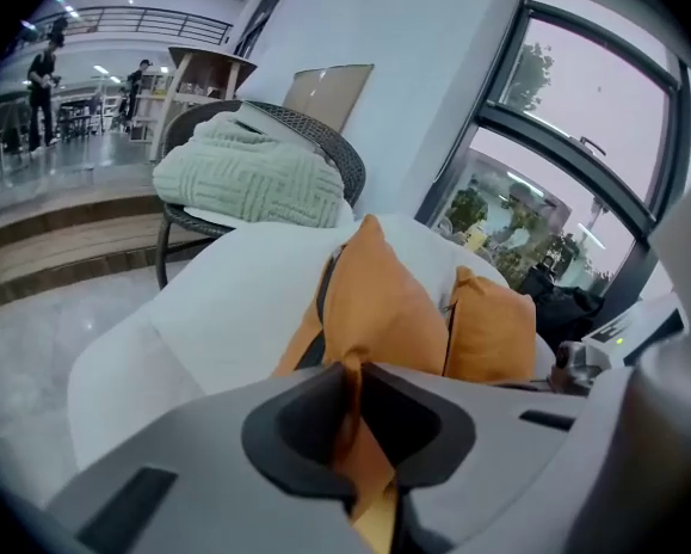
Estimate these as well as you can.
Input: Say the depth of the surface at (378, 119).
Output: About 0.512 m
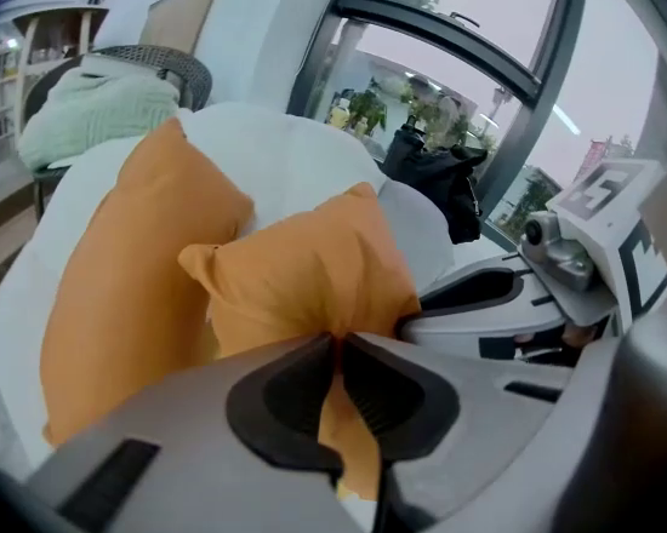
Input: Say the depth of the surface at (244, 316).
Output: About 0.113 m
